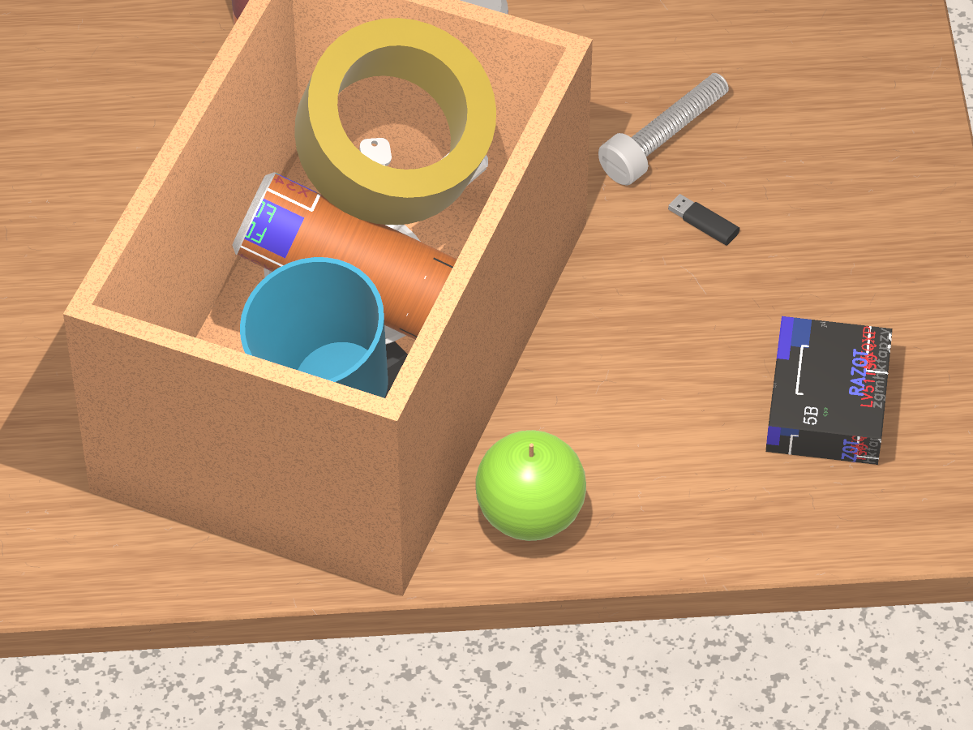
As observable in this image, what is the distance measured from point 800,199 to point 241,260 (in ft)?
1.157

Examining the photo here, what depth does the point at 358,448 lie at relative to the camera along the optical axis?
2.013 meters

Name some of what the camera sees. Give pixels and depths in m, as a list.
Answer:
- bolt [635,149]: 2.282 m
- can [336,234]: 2.113 m

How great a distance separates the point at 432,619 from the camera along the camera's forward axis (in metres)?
2.120

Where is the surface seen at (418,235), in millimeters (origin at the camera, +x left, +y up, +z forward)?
(42, 80, 2273)

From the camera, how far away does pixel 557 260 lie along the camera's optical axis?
2236 millimetres

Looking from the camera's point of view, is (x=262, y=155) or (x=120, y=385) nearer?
(x=120, y=385)

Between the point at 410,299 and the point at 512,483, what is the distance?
0.402 feet

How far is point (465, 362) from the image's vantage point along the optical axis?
208.8 cm

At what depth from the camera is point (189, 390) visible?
2034 mm

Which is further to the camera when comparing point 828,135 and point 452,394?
point 828,135

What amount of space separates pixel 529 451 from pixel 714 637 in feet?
3.147

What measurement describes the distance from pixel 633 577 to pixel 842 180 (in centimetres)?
33.2

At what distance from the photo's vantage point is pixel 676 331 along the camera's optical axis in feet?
7.320

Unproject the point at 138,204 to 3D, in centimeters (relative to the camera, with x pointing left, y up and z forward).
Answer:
(19.7, 9.1, 207.1)

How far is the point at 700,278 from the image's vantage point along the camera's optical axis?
2.256 m

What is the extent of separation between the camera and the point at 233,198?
221.2 centimetres

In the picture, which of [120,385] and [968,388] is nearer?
[120,385]
